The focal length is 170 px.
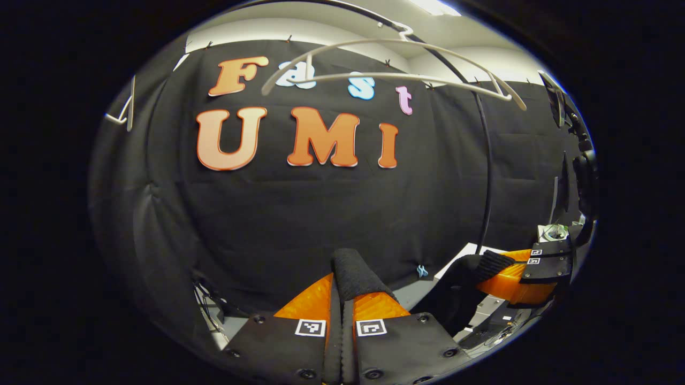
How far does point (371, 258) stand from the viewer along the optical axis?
0.95 m

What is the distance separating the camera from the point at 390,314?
0.07 metres

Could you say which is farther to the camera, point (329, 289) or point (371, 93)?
point (371, 93)

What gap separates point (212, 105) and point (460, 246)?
1.76 meters

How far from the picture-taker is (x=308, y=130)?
66.8 cm

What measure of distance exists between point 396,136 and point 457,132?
51.1cm

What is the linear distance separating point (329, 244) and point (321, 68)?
3.432ft

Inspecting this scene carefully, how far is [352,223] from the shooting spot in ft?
2.76

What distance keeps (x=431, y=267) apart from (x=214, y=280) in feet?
4.93

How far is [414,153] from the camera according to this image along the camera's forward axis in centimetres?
90.3

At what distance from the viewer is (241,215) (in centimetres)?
61.9

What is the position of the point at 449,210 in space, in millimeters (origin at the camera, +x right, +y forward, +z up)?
(739, 1002, -125)

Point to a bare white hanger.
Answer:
(396, 64)

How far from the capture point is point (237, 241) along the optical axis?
0.64m

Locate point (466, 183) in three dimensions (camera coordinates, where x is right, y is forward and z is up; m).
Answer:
(0.850, 0.932, 0.082)

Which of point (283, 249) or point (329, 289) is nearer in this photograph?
point (329, 289)

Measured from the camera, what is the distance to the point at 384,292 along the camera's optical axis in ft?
0.31

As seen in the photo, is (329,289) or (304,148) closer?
(329,289)
